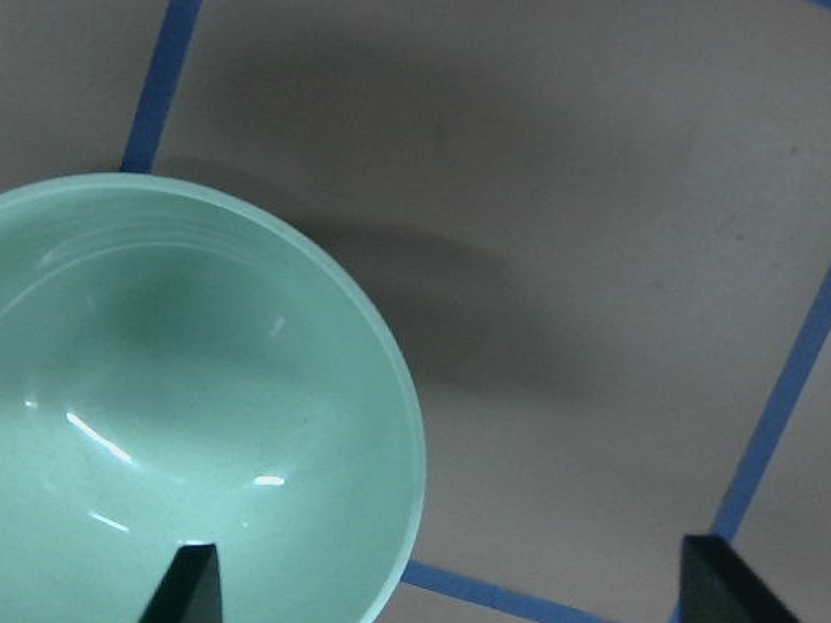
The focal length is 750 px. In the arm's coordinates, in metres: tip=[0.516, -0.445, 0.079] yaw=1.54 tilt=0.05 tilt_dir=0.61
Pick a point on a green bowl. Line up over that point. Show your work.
Green bowl: at (119, 368)
Where the gripper would land: (418, 424)
Gap right in the picture ≈ -0.094 m
Gap up in the picture ≈ 0.022 m
Picture right, in the arm's axes = (cos(yaw), sin(yaw)) = (cos(1.54), sin(1.54)) = (0.031, 1.000)
Picture up, in the arm's axes = (-sin(yaw), cos(yaw)) = (-1.000, 0.031)
Move = gap right × picture right + gap up × picture up = -0.094 × (0.031, 1.000) + 0.022 × (-1.000, 0.031) = (-0.025, -0.093) m
Target = tip + move = (0.516, -0.445) + (-0.025, -0.093) = (0.491, -0.538) m
Length of the move = √((-0.025)² + (-0.093)²) = 0.096 m
Already lined up (within 0.02 m)? 0.096 ≥ 0.02, so no
